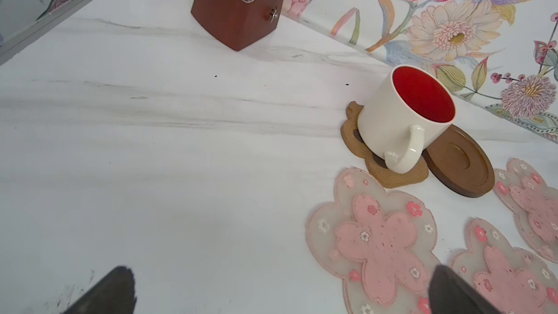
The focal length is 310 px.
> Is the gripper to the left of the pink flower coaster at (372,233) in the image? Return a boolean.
true
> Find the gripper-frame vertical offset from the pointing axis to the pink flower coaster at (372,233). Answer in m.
The gripper's vertical error to the pink flower coaster at (372,233), expressed in its own frame, is 0.16 metres down.
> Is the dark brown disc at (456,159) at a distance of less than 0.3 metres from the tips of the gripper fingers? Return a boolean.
false
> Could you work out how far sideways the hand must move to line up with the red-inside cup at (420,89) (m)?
To line the gripper up with the red-inside cup at (420,89), it needs to move 0.17 metres to the right.
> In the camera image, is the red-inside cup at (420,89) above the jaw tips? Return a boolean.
True.
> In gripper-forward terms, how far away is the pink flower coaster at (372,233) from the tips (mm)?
Depth-wise, along the approach, the pink flower coaster at (372,233) lies in front of the fingers by 163 millimetres.
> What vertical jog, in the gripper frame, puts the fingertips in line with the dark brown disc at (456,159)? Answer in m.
The up/down offset of the dark brown disc at (456,159) from the tool axis, in the gripper's frame, is 0.15 metres down.
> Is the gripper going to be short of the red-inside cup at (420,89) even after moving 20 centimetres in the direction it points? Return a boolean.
true
